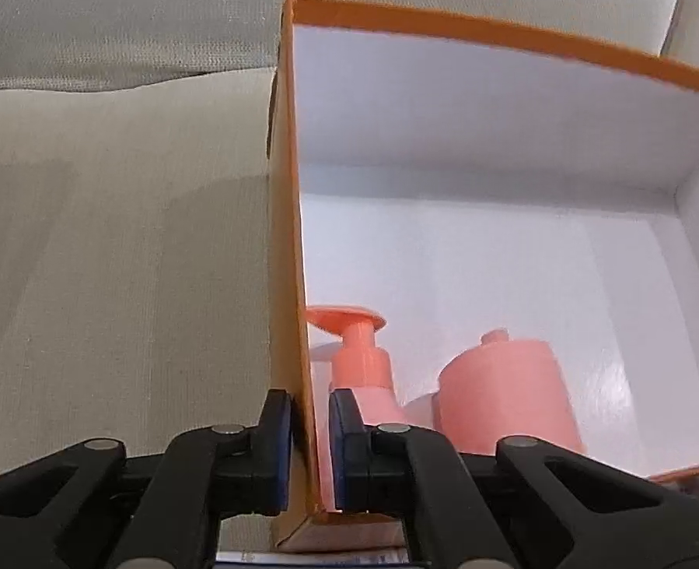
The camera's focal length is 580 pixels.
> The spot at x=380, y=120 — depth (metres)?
Approx. 0.296m
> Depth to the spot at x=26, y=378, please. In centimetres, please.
Approx. 23.5cm
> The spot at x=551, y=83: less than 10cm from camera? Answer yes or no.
No
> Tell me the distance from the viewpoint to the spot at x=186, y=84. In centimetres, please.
Approx. 35.7cm
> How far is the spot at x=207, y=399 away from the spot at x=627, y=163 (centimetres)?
Approx. 28.5cm
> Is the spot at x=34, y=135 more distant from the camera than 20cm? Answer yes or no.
Yes
